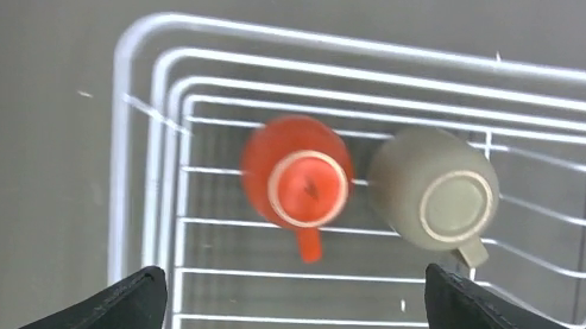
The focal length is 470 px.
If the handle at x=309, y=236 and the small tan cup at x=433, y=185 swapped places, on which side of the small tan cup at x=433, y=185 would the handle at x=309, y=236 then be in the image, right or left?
right
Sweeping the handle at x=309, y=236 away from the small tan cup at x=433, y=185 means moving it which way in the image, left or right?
left
